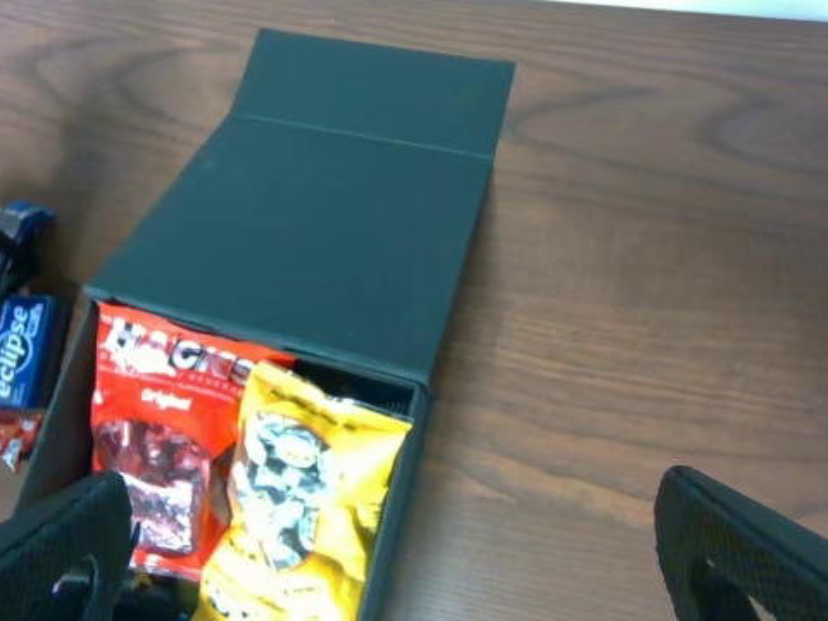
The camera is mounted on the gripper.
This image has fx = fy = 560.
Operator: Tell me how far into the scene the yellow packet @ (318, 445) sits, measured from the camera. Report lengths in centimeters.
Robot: I'd estimate 27.9 cm.
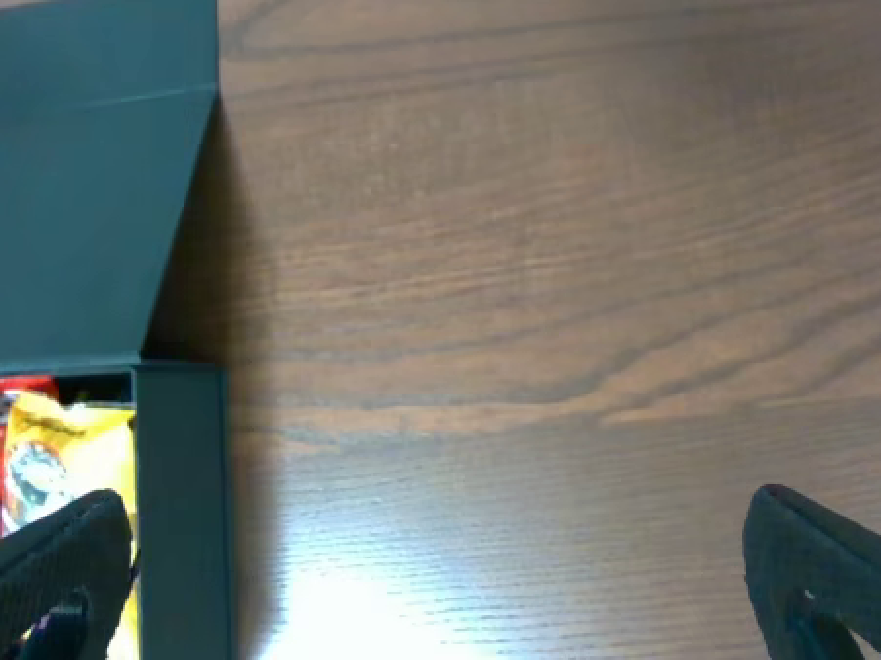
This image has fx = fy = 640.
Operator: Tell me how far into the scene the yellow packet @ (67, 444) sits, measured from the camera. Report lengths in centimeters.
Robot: I'd estimate 28.5 cm.
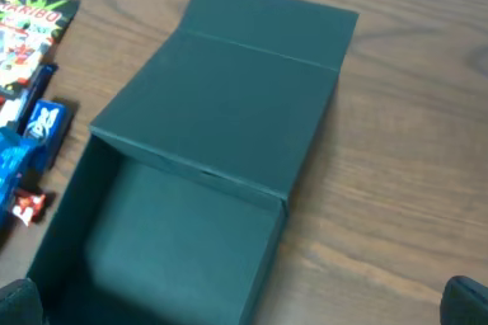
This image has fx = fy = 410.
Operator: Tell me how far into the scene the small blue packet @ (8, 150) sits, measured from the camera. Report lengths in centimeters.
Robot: I'd estimate 42.8 cm.
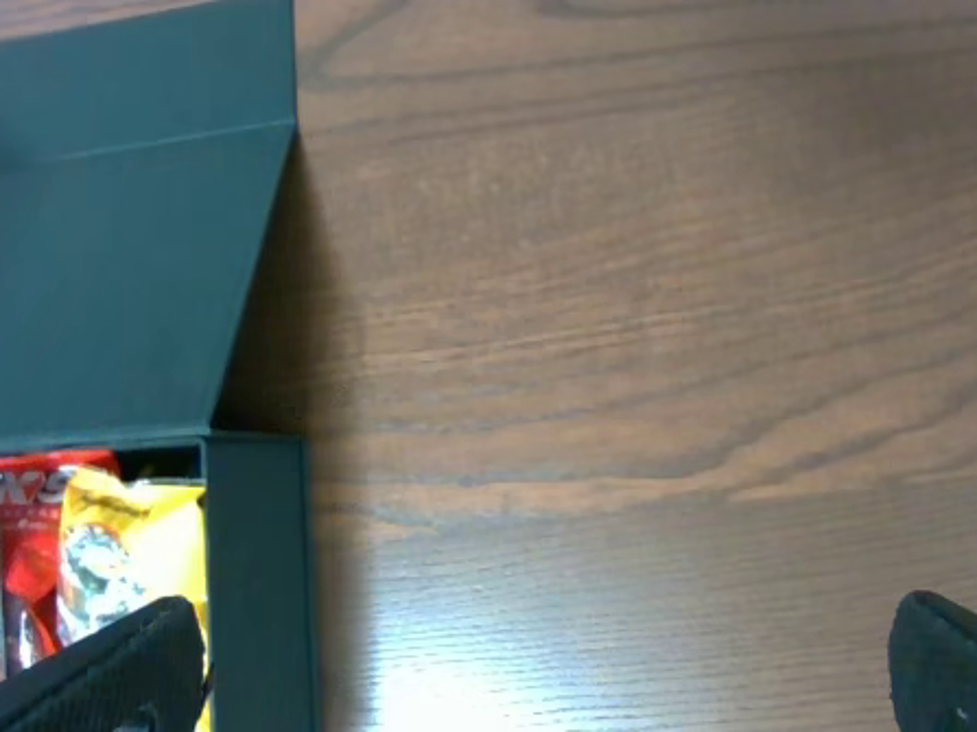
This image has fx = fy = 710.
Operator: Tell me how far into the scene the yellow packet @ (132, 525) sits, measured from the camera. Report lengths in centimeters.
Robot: I'd estimate 28.2 cm.
